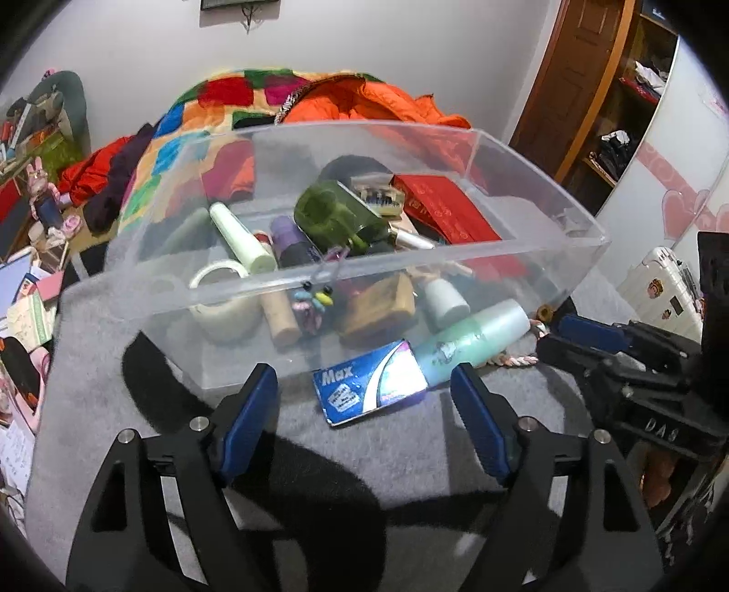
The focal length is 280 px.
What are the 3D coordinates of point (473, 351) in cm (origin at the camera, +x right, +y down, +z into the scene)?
(5.3, 2.8, 12.7)

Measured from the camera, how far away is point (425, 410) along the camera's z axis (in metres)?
0.13

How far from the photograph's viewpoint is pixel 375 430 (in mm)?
118

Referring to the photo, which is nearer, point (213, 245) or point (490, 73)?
point (213, 245)

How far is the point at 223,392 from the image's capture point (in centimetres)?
11.9

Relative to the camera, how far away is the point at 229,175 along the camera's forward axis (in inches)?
7.26

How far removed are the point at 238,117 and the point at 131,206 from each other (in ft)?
1.06

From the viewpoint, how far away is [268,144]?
0.580ft

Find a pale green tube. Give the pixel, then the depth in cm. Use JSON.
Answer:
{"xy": [241, 239], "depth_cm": 15.0}

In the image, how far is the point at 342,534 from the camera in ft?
0.28

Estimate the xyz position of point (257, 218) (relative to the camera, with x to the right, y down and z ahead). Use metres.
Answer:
(-0.088, -0.062, 0.212)

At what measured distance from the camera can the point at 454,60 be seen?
4.302 feet

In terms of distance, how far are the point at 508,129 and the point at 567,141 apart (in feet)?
2.15

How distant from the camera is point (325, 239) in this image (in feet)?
0.53

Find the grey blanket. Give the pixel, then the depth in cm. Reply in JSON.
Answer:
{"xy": [410, 450], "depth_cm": 11.3}

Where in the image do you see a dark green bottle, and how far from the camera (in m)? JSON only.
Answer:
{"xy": [337, 213], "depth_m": 0.157}

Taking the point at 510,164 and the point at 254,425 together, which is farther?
the point at 510,164

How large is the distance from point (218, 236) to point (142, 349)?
109mm

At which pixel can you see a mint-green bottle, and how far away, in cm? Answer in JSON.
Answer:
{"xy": [469, 339], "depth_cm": 13.0}

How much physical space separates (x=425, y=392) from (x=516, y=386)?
58 mm

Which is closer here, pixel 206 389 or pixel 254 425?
pixel 254 425

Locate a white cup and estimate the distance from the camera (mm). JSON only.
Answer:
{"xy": [444, 298], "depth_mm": 114}

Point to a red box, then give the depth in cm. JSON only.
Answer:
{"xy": [444, 207], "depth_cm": 19.8}
